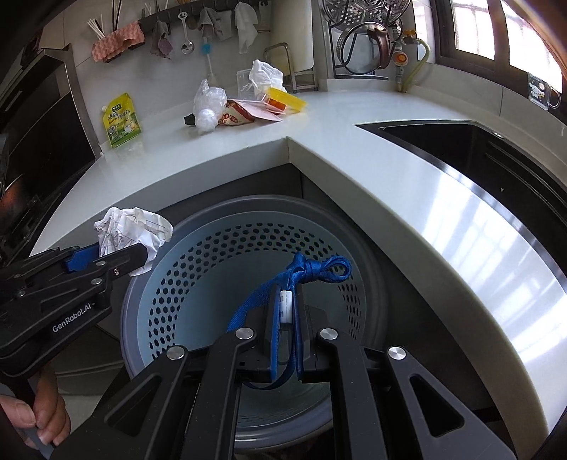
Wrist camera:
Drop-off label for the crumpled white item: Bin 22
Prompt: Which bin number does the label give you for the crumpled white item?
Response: Bin 22

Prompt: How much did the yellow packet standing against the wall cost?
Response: Can't tell from the photo

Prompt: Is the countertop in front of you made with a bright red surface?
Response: No, the countertop is white.

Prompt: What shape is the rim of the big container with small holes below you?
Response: Round

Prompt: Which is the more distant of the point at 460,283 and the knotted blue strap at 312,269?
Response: the knotted blue strap at 312,269

